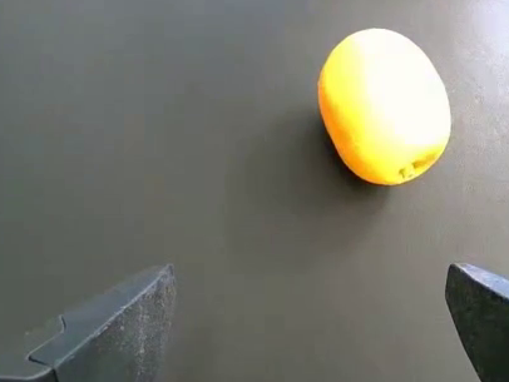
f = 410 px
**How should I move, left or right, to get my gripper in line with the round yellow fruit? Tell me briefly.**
Aligning the TCP with the round yellow fruit requires a shift to the right.

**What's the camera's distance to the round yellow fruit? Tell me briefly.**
The distance from the camera to the round yellow fruit is 18 cm.

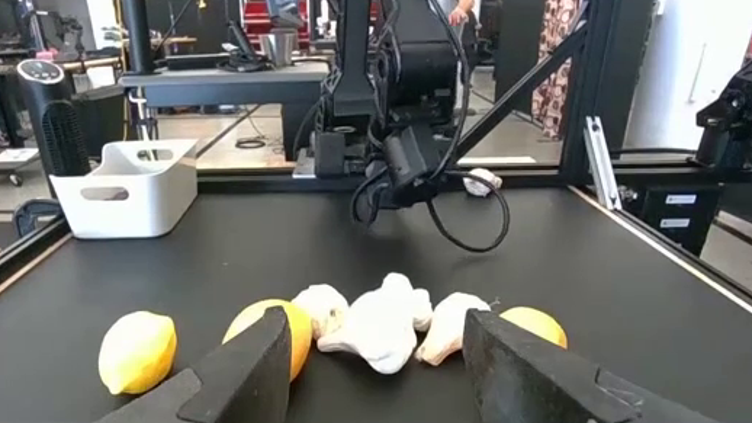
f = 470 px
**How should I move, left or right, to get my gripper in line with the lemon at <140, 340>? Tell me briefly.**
Aligning the TCP with the lemon at <140, 340> requires a shift to the left.

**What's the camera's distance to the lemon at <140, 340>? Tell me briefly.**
The distance from the camera to the lemon at <140, 340> is 33 cm.

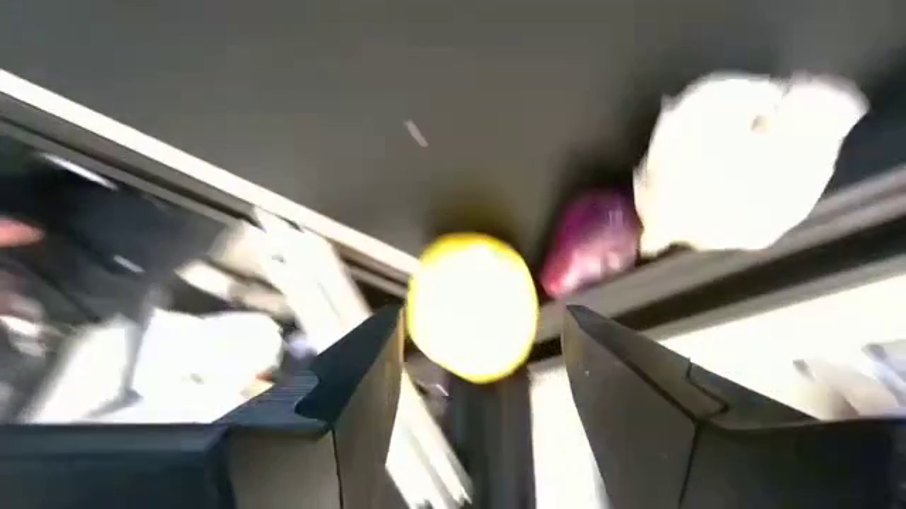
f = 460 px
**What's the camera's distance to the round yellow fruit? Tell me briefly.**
The distance from the camera to the round yellow fruit is 18 cm.

